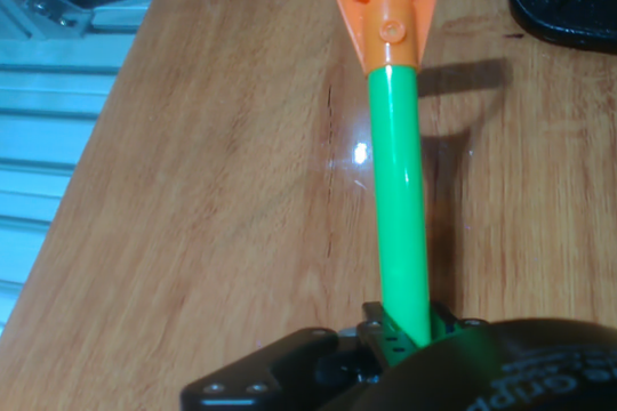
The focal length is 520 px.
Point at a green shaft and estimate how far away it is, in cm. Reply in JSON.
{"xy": [392, 80], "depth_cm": 17.1}
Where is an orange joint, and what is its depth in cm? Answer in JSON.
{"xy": [387, 23], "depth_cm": 17.2}
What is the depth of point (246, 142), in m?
0.354
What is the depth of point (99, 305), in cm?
31.7
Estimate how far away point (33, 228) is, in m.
0.354
